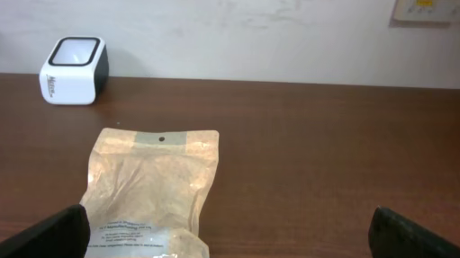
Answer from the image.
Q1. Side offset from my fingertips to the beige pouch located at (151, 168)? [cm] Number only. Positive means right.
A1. -8.8

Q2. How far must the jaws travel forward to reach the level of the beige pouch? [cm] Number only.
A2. 20.3

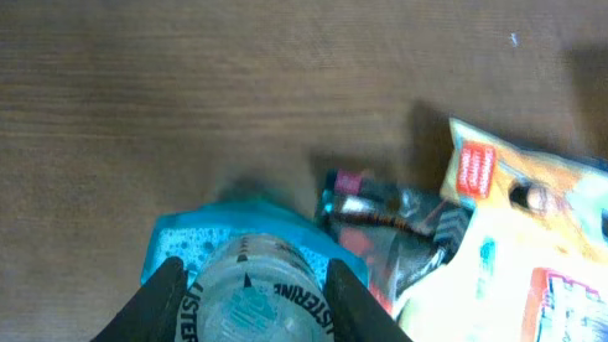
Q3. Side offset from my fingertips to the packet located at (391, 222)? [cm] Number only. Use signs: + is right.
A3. +7.9

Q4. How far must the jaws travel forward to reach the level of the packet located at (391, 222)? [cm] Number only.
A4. 11.5

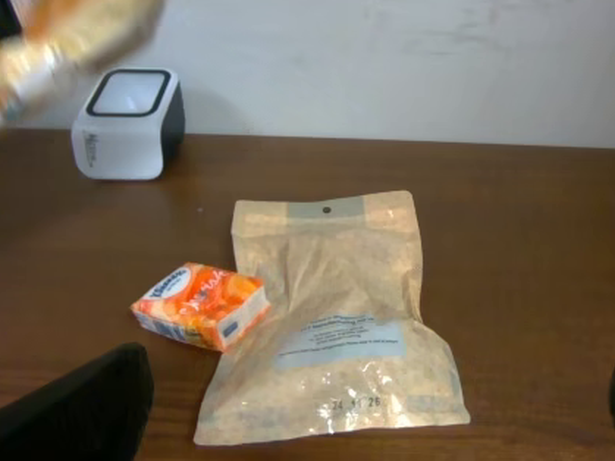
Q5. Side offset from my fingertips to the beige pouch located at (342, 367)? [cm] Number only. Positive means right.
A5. -2.1

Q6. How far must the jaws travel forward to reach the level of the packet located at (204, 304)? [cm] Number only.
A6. 17.2

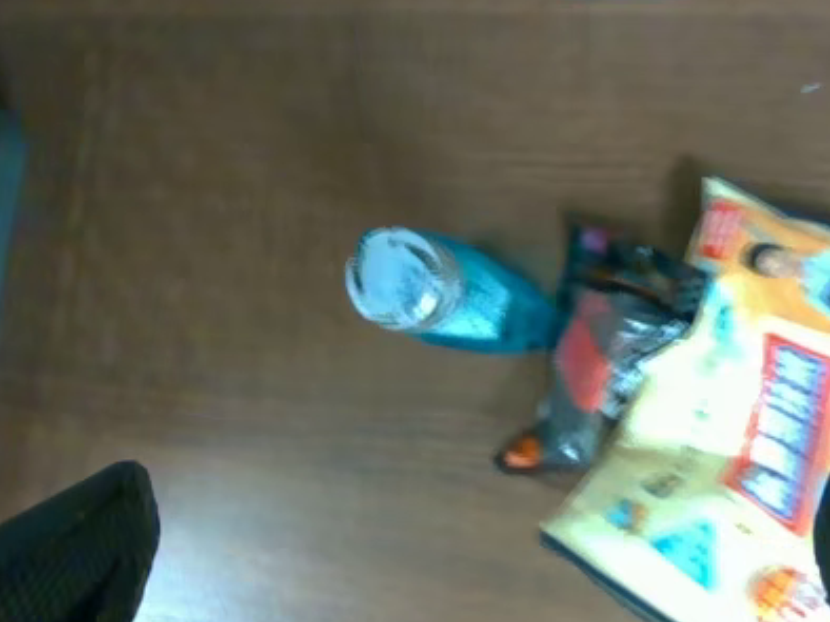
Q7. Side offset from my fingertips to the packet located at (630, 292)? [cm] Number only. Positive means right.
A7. +7.5

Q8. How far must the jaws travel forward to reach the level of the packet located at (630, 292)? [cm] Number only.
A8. 24.4

